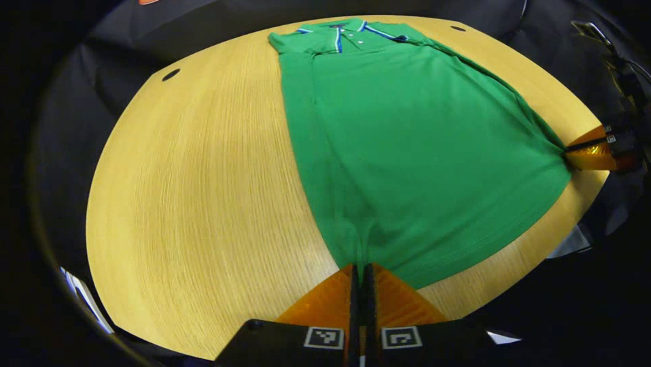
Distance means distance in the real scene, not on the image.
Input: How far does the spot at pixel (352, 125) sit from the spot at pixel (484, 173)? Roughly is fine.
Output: Looks like 5 in.
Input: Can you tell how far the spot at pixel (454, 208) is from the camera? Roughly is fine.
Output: That's 6 in.
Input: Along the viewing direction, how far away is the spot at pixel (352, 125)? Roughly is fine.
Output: It's about 8 in away.
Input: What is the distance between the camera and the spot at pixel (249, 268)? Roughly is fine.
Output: 6 in, roughly.
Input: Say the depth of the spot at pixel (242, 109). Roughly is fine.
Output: 10 in or so.
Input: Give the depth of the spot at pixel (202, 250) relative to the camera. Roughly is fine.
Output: Its depth is about 6 in.
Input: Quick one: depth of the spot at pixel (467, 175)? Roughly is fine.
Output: About 6 in.
